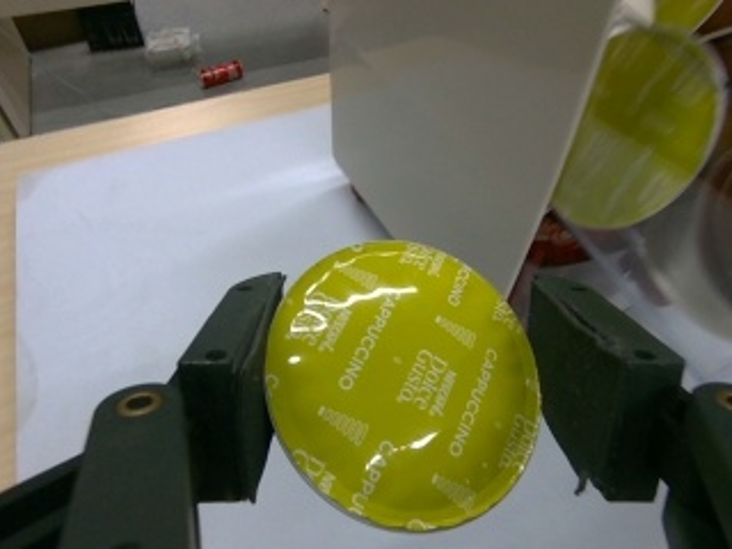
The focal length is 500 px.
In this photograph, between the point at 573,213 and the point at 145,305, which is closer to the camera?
the point at 573,213

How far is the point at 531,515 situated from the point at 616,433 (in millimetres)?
144

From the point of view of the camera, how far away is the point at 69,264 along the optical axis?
0.27 metres

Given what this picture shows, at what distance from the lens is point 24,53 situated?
167.0 cm

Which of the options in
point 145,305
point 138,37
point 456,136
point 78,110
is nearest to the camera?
point 456,136

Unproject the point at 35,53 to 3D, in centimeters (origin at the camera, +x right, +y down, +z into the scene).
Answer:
(-116.5, -77.8, 172.3)

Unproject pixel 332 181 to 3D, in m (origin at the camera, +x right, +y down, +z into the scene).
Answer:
(-0.021, -0.060, 0.320)

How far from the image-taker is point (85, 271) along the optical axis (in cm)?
26.5

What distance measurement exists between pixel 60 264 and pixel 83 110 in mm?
1488

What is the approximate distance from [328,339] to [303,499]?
13.4 centimetres

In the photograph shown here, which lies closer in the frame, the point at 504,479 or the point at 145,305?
the point at 504,479

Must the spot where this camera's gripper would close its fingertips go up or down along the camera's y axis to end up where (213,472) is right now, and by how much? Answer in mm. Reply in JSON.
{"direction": "down", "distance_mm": 23}

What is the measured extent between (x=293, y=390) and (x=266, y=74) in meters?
1.74

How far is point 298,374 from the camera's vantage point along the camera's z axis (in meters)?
0.08

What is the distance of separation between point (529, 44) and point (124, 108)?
5.371ft

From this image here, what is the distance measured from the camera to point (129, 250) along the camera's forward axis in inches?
10.85

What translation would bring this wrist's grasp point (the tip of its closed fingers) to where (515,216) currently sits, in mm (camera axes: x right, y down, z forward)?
(40, -26, 55)

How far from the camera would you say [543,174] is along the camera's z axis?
0.15 m

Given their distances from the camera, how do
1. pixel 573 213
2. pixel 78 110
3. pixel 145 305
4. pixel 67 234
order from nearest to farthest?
pixel 573 213 < pixel 145 305 < pixel 67 234 < pixel 78 110

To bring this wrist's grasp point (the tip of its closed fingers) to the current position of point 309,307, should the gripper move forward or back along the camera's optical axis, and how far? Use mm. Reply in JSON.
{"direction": "back", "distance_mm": 23}

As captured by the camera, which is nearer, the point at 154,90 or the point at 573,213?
the point at 573,213

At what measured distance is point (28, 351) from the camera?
0.763ft

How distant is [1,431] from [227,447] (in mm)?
210

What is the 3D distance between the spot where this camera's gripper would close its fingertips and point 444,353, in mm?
26

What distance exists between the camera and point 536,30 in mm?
132

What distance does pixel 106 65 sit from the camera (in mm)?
1685

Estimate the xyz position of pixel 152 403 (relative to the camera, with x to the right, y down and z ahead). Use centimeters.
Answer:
(-2.9, 1.8, 6.7)
